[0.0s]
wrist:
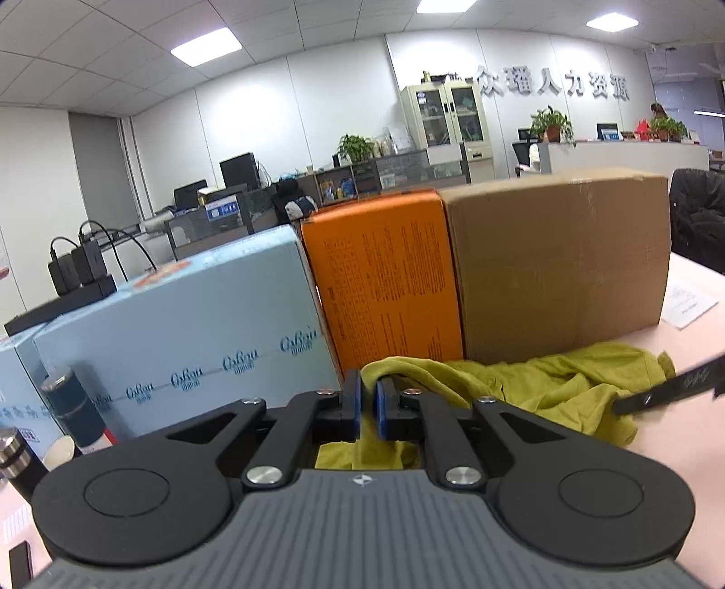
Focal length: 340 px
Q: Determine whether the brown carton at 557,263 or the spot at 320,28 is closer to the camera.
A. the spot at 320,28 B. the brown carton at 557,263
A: B
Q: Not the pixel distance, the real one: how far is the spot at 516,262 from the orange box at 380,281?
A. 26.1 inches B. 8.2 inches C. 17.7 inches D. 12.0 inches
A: B
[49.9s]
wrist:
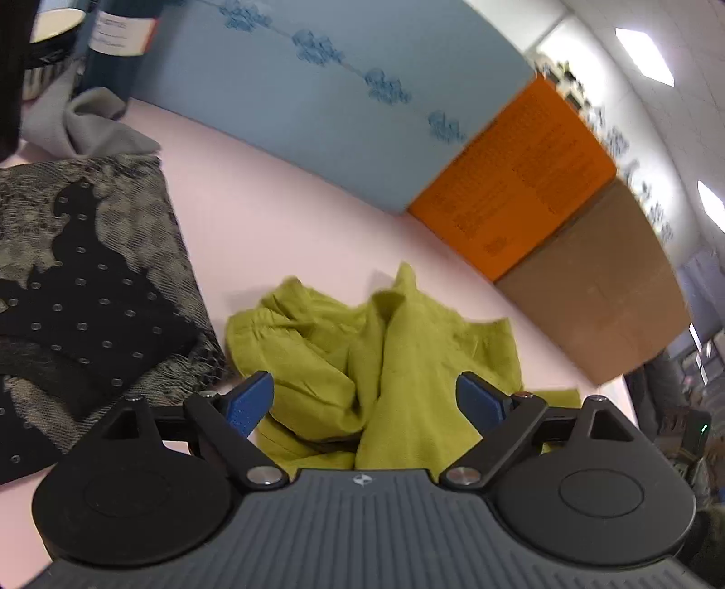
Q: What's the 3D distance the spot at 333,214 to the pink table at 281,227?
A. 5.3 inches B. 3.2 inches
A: B
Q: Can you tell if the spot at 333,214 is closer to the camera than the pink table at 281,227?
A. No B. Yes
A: A
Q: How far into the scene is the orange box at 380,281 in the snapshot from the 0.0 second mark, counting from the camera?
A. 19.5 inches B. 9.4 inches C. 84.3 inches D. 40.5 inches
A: A
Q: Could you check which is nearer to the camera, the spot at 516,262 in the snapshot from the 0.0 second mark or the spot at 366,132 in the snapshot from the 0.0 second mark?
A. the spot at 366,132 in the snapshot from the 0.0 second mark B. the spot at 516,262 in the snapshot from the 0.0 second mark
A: B
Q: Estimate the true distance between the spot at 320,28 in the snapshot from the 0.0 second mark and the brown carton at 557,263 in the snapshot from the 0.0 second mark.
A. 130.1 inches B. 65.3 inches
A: A
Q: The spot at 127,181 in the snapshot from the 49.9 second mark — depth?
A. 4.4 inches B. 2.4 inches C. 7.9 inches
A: C
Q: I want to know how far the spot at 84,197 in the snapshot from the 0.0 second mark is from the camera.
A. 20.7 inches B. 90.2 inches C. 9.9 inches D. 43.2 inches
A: B
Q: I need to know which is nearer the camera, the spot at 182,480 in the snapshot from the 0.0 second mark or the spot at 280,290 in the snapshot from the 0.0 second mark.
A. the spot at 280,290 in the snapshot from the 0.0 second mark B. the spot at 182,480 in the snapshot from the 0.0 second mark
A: B
